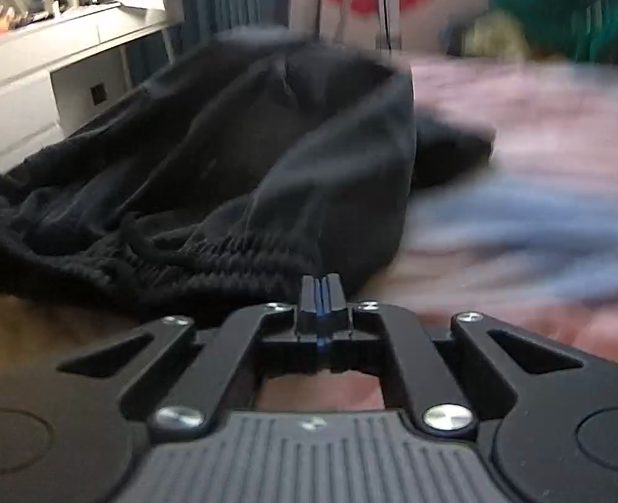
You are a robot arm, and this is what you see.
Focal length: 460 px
The spot at pixel (4, 432) lies at roughly 2.0 inches from the camera.
Depth-wise, of the spot at pixel (491, 269) and the spot at pixel (88, 134), the nearer is the spot at pixel (491, 269).
The spot at pixel (67, 190) sits 15.7 inches from the camera.
The spot at pixel (155, 23) is farther from the camera than the spot at pixel (597, 211) by 49.6 inches.
The actual distance between the spot at pixel (597, 211) and the spot at pixel (337, 61) is close to 12.1 inches.
The spot at pixel (337, 61) sits 17.9 inches from the camera.
